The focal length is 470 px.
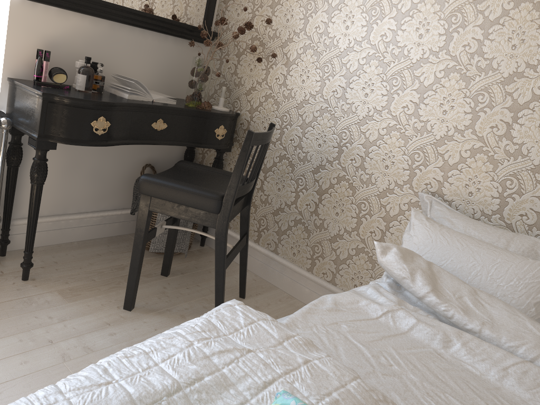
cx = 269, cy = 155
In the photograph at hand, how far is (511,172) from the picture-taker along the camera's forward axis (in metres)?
1.74

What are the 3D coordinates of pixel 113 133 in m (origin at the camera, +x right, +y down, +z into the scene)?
(-0.68, -0.09, 2.01)

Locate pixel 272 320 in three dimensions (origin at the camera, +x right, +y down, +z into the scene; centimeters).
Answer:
(1, 37, 106)

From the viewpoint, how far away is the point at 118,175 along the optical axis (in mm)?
2574

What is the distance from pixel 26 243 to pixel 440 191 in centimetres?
174

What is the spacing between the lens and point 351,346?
1.13 metres

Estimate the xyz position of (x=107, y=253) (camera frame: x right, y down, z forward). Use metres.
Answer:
(-0.84, 0.51, 2.42)

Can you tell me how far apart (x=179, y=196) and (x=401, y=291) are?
0.88m

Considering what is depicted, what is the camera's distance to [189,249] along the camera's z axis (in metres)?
2.65

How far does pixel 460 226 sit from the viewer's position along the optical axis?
66.7 inches

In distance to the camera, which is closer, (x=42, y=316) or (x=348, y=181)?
(x=42, y=316)

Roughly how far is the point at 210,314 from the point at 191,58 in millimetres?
1952

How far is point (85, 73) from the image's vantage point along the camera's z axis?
207 cm

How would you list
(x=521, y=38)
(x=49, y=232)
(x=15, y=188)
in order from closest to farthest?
1. (x=521, y=38)
2. (x=15, y=188)
3. (x=49, y=232)

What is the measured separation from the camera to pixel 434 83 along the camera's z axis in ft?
6.32

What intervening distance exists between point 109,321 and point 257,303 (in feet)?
2.28

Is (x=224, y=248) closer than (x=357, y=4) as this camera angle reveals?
Yes

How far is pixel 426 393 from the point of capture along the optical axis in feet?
3.31

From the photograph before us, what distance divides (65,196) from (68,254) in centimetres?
29

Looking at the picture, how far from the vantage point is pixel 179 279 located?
7.57 feet

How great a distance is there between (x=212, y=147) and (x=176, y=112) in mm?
287

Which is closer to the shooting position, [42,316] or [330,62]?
[42,316]

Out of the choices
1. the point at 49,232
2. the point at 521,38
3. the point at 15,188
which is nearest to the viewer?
the point at 521,38
